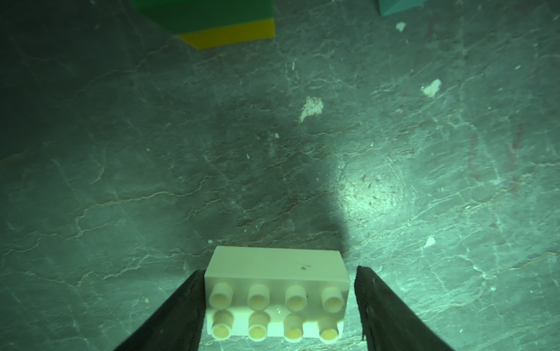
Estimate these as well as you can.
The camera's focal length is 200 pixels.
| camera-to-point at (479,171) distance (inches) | 4 |
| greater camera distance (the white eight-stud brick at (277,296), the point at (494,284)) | point at (494,284) |
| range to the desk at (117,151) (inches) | 4 |
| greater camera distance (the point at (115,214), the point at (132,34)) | point at (115,214) |
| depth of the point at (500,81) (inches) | 3 |
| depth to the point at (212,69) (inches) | 3 |
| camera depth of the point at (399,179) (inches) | 4 |
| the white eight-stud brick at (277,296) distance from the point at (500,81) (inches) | 5 |
